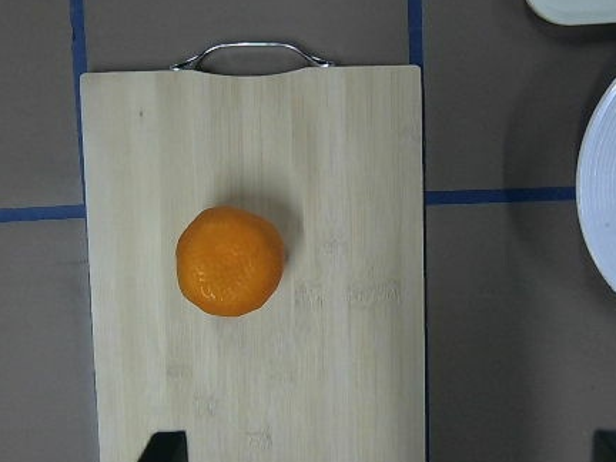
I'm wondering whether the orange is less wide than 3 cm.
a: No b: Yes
a: No
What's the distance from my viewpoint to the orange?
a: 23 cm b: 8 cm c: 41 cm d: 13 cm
c: 41 cm
